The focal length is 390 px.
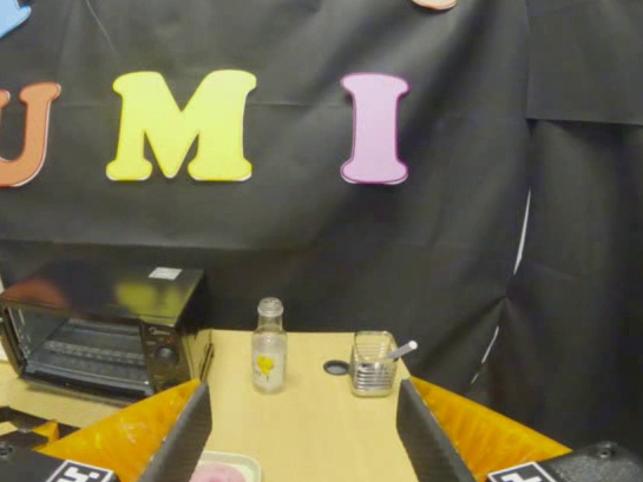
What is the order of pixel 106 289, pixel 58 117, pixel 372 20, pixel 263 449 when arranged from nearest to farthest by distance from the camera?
pixel 263 449, pixel 106 289, pixel 58 117, pixel 372 20

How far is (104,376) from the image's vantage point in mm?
497

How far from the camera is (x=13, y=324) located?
436 mm

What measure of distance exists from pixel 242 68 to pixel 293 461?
2.950ft

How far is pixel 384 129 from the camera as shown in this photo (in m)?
0.867

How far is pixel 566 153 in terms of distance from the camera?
0.797 meters

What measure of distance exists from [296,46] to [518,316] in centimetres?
102.9

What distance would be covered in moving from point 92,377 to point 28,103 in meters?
0.769

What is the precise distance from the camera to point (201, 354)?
581 millimetres

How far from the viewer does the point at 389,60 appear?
0.843 meters

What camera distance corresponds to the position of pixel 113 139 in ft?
2.519

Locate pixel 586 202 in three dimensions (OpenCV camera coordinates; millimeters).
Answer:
(649, -107, 746)

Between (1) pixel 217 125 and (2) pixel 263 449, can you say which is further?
(1) pixel 217 125

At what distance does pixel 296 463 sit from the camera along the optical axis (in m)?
0.431

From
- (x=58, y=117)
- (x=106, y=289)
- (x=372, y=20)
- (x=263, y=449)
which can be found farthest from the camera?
(x=372, y=20)

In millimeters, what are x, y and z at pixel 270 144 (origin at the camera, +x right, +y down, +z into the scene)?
(-116, -256, 844)

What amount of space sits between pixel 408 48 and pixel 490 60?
25.5 centimetres

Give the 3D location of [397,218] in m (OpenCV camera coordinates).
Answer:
(0.189, -0.063, 0.924)

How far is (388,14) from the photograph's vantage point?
0.817 m

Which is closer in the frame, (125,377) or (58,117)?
(125,377)

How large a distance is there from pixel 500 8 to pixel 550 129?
0.458m

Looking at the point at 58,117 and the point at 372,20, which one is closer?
the point at 58,117

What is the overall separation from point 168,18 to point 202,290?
0.760 meters
